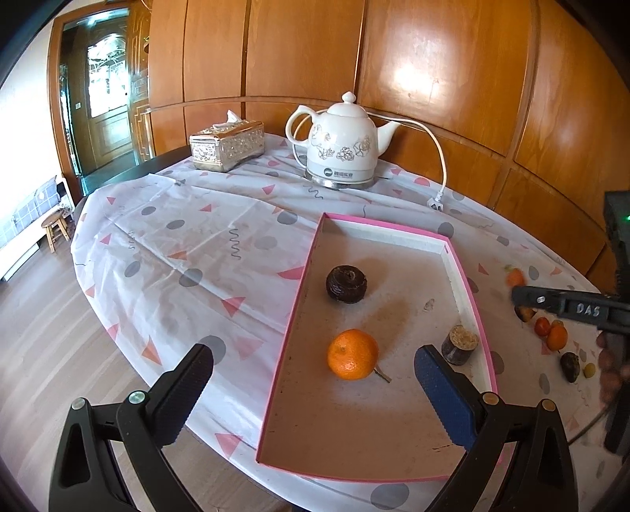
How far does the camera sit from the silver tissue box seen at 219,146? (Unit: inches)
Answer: 18 in
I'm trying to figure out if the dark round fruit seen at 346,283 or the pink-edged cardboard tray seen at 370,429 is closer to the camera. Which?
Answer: the pink-edged cardboard tray
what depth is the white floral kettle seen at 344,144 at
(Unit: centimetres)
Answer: 40 cm
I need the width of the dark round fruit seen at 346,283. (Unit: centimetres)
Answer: 4 cm
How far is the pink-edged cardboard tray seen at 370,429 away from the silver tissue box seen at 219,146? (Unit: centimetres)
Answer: 57 cm
